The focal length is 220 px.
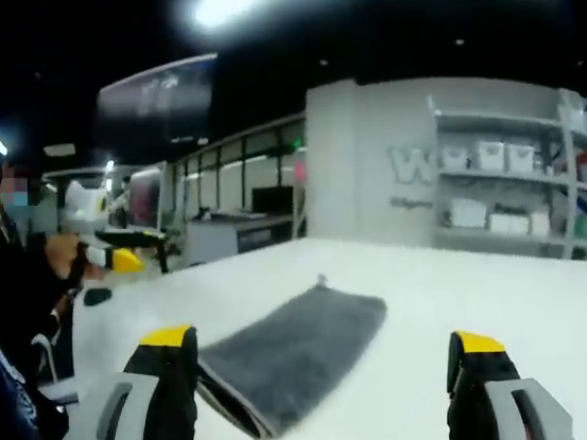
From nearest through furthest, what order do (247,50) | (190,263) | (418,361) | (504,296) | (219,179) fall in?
(418,361) → (504,296) → (247,50) → (190,263) → (219,179)

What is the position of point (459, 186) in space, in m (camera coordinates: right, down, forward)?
(1.956, -0.437, 2.130)

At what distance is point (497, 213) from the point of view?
1.853 meters

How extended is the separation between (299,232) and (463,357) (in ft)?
10.756

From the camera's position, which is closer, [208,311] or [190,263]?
[208,311]

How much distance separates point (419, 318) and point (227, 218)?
2788 mm

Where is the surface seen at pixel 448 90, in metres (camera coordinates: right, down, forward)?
(1.944, -1.739, 2.039)

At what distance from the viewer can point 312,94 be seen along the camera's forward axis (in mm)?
3216

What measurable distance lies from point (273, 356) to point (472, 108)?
10.443 feet

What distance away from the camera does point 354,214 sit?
294.9 centimetres

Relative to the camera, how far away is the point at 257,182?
5.009 metres

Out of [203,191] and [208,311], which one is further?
[203,191]

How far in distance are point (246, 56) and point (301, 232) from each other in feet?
8.990

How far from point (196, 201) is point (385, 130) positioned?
5.014m

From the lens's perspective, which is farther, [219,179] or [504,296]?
[219,179]

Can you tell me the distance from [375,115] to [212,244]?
2765mm

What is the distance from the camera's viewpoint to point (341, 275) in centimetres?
66.3

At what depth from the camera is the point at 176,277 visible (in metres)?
0.661

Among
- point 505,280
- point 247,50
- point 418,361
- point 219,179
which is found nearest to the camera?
point 418,361

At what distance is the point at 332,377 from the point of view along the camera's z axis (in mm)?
233

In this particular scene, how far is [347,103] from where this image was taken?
114.25 inches

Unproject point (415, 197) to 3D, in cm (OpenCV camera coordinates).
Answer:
(150.9, -29.4, 249.4)

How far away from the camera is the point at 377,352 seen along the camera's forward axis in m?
0.289
